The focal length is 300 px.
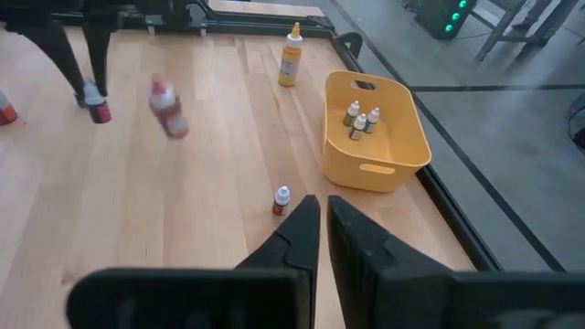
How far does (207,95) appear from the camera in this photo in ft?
1.745

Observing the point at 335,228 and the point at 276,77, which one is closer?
the point at 335,228

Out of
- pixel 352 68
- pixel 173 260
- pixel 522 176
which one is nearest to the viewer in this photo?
pixel 173 260

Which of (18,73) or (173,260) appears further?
(18,73)

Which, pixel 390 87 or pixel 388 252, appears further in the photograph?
pixel 390 87

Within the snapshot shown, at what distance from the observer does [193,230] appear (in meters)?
0.355

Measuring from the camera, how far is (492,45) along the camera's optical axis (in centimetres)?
303.3

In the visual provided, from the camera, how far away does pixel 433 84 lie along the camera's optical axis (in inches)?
97.83

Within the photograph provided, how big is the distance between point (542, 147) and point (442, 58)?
1256 mm

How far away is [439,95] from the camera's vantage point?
235.9 cm

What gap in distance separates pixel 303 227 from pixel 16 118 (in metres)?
0.529

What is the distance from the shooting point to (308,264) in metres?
0.063

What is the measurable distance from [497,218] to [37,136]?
187.7cm

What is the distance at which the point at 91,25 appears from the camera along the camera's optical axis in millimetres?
267

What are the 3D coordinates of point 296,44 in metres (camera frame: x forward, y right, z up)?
(0.533, 0.015, 0.216)

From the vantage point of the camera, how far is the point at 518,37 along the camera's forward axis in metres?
3.131

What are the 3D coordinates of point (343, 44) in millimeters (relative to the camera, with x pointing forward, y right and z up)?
(719, 134, 292)

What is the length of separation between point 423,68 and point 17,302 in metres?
2.978

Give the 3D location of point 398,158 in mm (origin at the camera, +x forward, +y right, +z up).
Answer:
(479, 177, 10)

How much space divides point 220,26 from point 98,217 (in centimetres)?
51.5

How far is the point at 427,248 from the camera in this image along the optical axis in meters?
0.395

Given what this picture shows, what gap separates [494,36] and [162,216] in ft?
12.177

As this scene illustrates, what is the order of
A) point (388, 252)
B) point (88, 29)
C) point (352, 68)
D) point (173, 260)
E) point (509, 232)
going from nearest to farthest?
point (388, 252)
point (88, 29)
point (173, 260)
point (352, 68)
point (509, 232)
